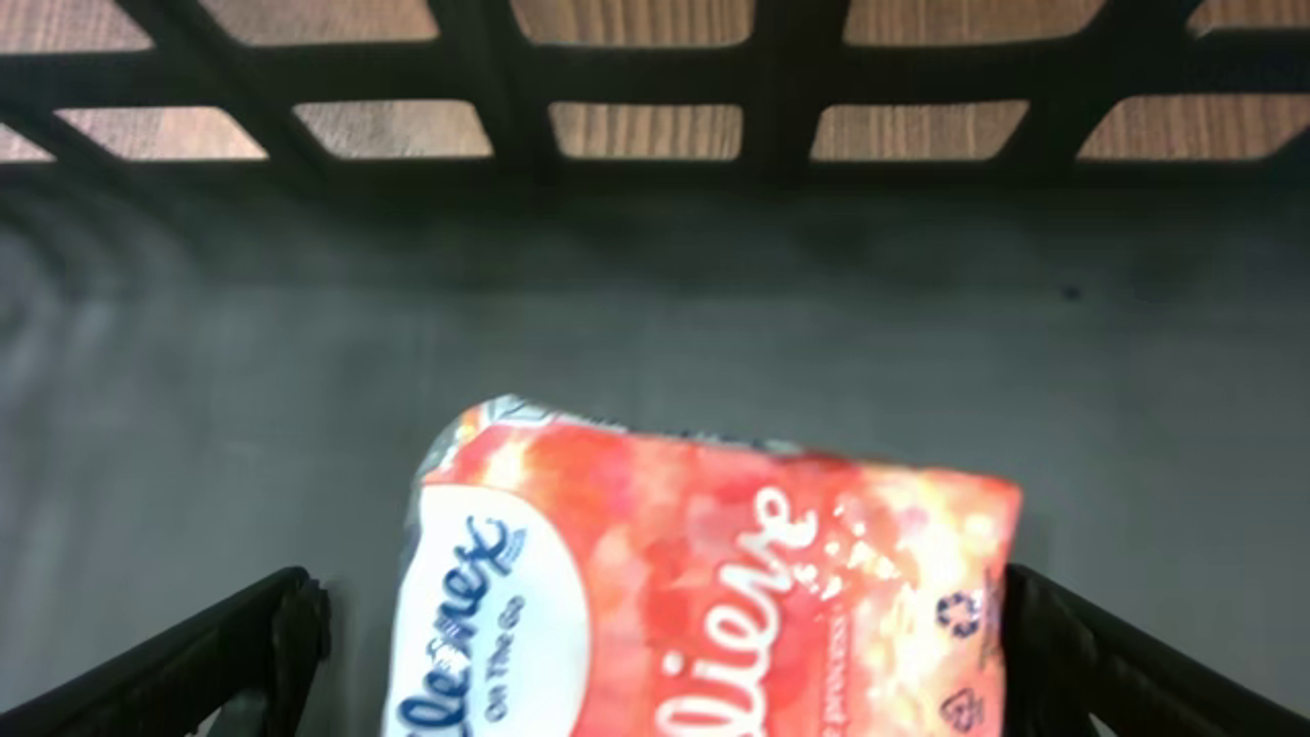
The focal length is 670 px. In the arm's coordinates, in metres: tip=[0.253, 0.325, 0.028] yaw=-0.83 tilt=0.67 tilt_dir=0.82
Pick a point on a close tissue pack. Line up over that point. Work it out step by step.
Close tissue pack: pixel (696, 596)
Going straight down, the gripper lands at: (649, 605)
Gap right in the picture ≈ 0.008 m
Gap up in the picture ≈ 0.004 m
Picture right, in the arm's axes = (cos(yaw), sin(yaw)) = (cos(-0.83), sin(-0.83)) = (0.675, -0.738)
Picture up, in the arm's axes = (-sin(yaw), cos(yaw)) = (0.738, 0.675)
Move = gap right * picture right + gap up * picture up = 0.008 * (0.675, -0.738) + 0.004 * (0.738, 0.675) = (0.008, -0.003) m
New position = tip + move = (0.253, 0.325) + (0.008, -0.003) = (0.261, 0.322) m
Length of the move = sqrt(0.008^2 + (-0.003)^2) = 0.009 m
Lined up to begin with (within 0.02 m)? 0.009 < 0.02, so yes
